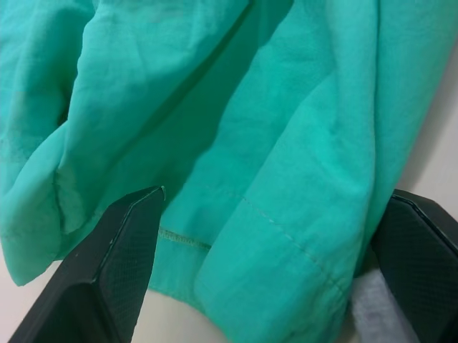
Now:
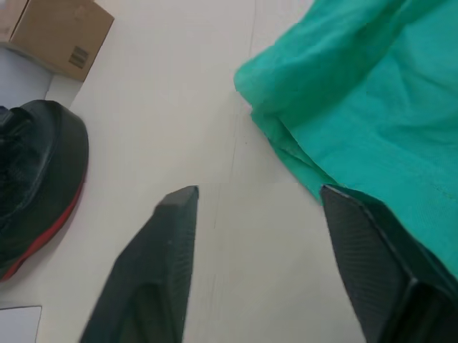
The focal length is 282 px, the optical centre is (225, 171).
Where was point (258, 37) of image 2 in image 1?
out of view
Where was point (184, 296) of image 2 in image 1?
on the gripper
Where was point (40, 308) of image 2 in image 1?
out of view
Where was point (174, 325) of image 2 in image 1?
on the gripper
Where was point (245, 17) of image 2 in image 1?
out of view
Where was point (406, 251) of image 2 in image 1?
on the gripper
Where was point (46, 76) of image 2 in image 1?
out of view
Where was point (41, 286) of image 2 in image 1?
out of view
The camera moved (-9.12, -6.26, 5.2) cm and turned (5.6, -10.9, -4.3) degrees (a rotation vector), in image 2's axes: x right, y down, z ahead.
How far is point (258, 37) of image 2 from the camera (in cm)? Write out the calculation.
Match in image 1: out of view, so can't triangulate
Depth by eye ≈ 24.1 cm
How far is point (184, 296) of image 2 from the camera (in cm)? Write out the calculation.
Match in image 1: it moves with the camera, so can't triangulate
Depth by eye ≈ 7.0 cm
